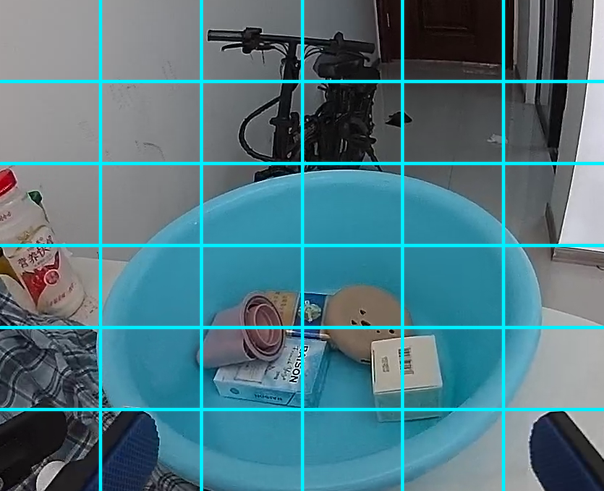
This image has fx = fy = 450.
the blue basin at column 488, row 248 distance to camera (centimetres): 30.7
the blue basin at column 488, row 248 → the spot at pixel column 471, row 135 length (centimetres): 234.3
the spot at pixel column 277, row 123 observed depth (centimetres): 133.6
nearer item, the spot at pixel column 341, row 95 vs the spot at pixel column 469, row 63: spot at pixel column 341, row 95
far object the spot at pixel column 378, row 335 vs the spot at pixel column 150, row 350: spot at pixel column 378, row 335
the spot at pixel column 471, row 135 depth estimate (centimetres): 239.7
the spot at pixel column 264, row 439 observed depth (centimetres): 32.3
